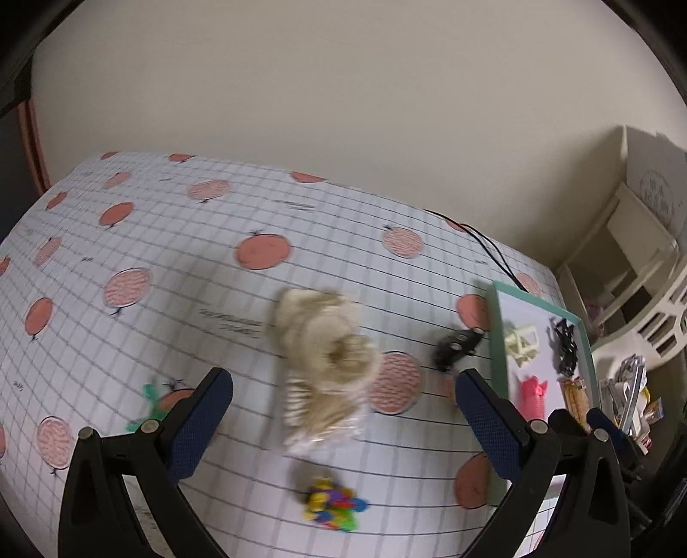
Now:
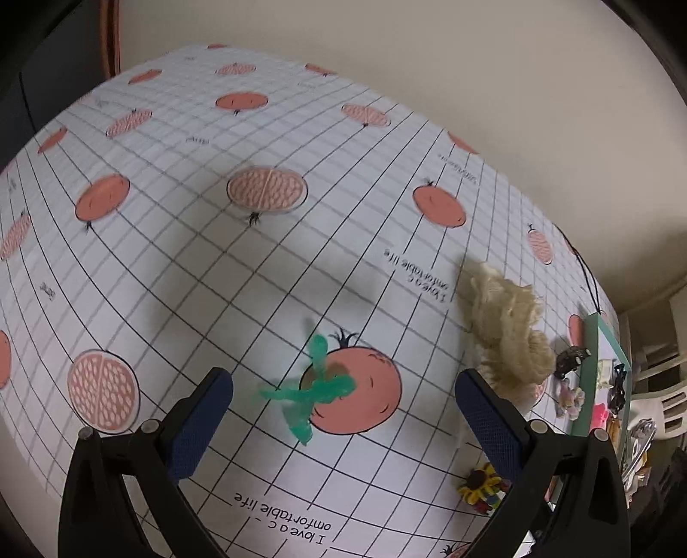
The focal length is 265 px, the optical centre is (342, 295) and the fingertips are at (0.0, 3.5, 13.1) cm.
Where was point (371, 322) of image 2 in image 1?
[192, 369]
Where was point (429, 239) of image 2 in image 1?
[244, 286]
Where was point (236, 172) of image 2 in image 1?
[108, 280]
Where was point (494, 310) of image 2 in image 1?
[286, 333]
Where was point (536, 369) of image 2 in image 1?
[344, 378]
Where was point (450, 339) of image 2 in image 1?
[266, 368]
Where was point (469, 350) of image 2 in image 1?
[282, 374]
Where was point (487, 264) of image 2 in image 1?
[303, 288]
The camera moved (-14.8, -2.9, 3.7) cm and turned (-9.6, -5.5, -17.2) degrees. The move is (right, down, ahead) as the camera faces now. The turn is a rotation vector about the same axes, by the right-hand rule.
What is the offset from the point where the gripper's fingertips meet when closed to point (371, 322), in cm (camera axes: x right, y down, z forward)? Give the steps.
Match in image 1: (192, 369)
Lens distortion: too large to triangulate
Estimated depth ≈ 19.1 cm
Right of the camera = (x - centre x) × depth / focal length = (371 - 342) × 19.1 / 265 = 2.1 cm
Down from the camera = (y - centre y) × depth / focal length = (322 - 295) × 19.1 / 265 = 1.9 cm
From the fingertips = (right, down, depth) - fingertips = (2.1, 1.9, 19.1) - (0.0, 3.5, 13.1) = (2.1, -1.6, 6.0) cm
If I closed now, would that point be between the fingertips? no
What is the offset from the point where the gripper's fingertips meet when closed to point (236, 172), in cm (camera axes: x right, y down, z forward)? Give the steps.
Match in image 1: (108, 280)
Lens distortion: too large to triangulate
Estimated depth ≈ 21.1 cm
Right of the camera ≈ -9.8 cm
Down from the camera ≈ -11.3 cm
From the fingertips = (right, down, depth) - fingertips = (-9.8, -11.3, 21.1) - (0.0, 3.5, 13.1) = (-9.8, -14.8, 8.0) cm
If I closed now, would that point be between the fingertips? no
